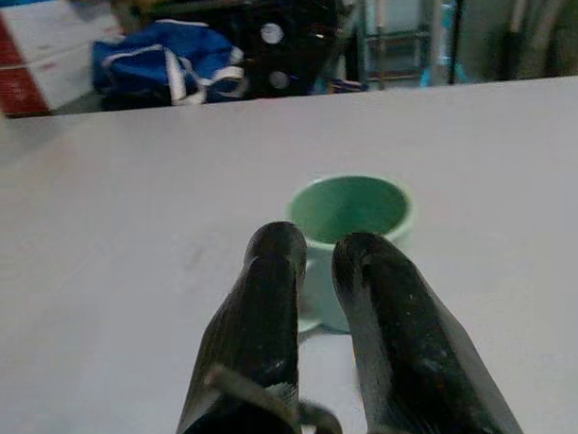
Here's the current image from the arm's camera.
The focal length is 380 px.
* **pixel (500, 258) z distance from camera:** 0.274 m.
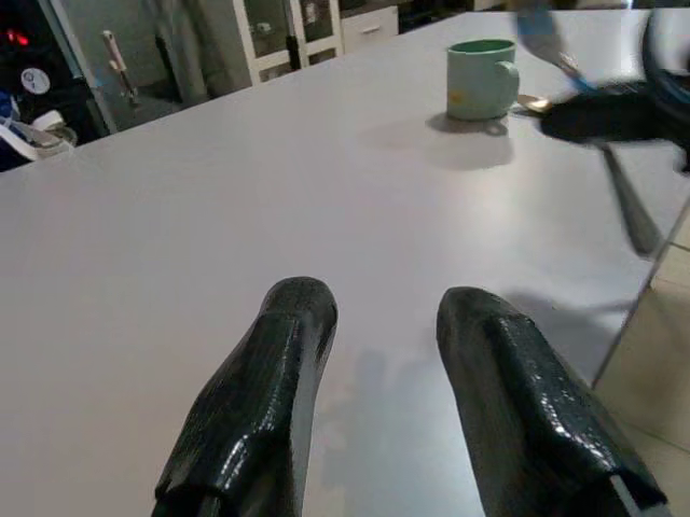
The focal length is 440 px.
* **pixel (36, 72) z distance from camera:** 0.859 m.
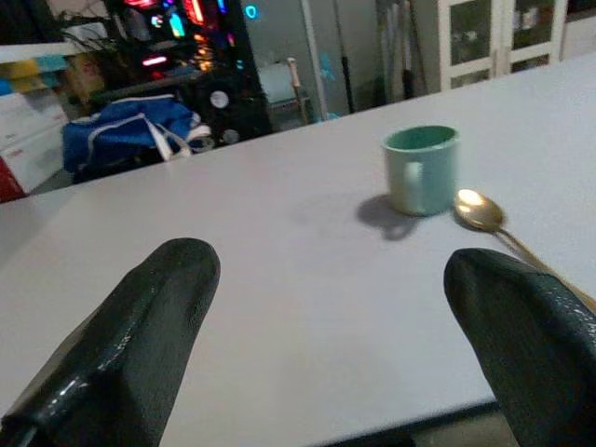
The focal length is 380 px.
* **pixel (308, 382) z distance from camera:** 0.255 m.
